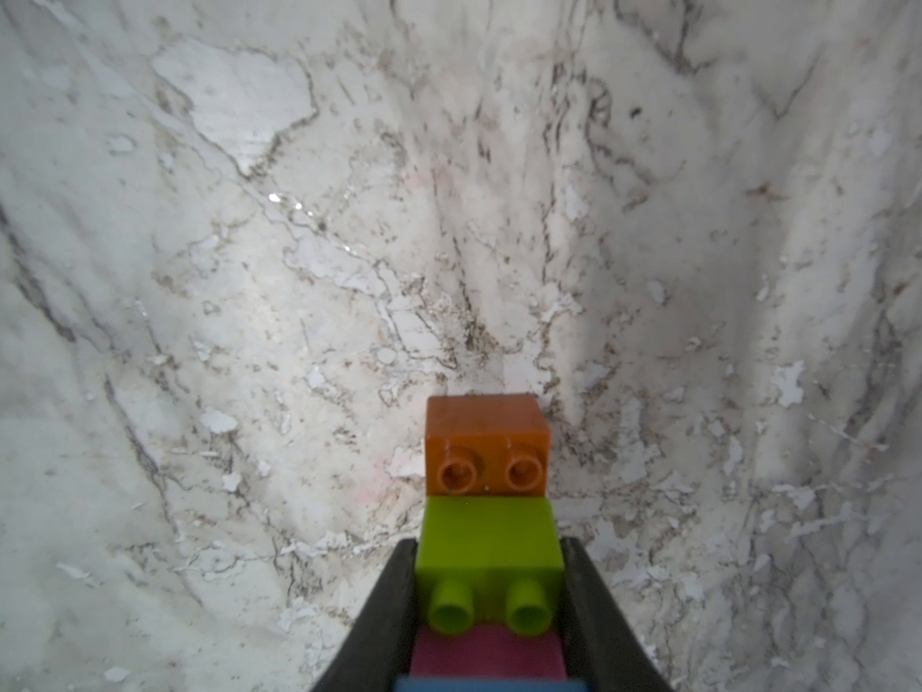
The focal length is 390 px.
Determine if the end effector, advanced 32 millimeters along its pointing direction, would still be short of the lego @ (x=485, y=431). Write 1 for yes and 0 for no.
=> 0
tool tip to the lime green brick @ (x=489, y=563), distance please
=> 1.8 centimeters.
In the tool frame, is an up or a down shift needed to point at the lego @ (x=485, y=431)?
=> Up.
